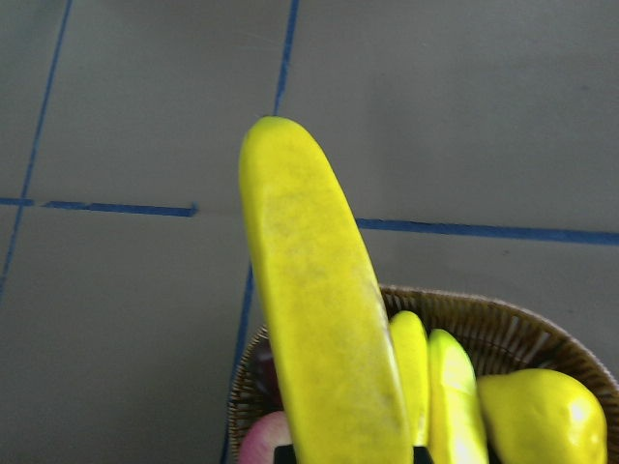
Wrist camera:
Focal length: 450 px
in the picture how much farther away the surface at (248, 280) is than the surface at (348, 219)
About 33.4 centimetres.

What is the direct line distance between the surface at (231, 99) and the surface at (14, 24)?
About 49.0 centimetres.

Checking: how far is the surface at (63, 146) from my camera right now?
About 63.2 centimetres.

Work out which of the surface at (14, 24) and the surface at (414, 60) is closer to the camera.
The surface at (414, 60).

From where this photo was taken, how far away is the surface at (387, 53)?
About 46.2 centimetres.

